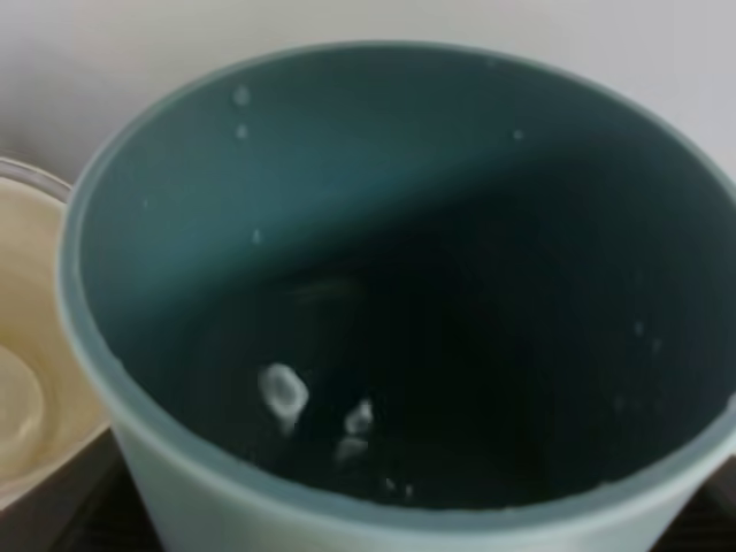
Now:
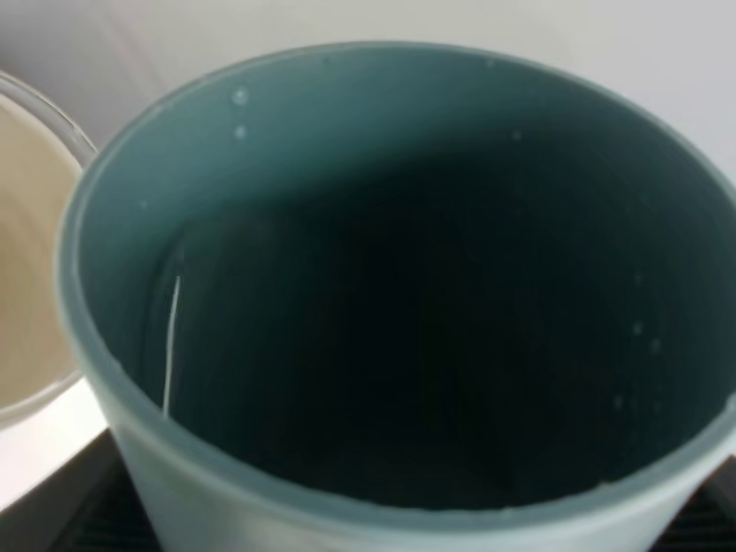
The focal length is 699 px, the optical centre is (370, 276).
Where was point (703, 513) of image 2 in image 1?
on the gripper
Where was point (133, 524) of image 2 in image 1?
on the gripper
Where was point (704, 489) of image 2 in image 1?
on the gripper
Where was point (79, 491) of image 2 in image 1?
on the gripper
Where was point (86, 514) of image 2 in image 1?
on the gripper
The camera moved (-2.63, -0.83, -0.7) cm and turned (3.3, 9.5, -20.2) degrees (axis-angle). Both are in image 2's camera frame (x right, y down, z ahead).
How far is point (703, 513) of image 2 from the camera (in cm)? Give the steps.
Match in image 1: it moves with the camera, so can't triangulate
Depth ≈ 8.6 cm
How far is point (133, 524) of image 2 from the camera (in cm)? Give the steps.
Match in image 1: it moves with the camera, so can't triangulate
Depth ≈ 9.1 cm
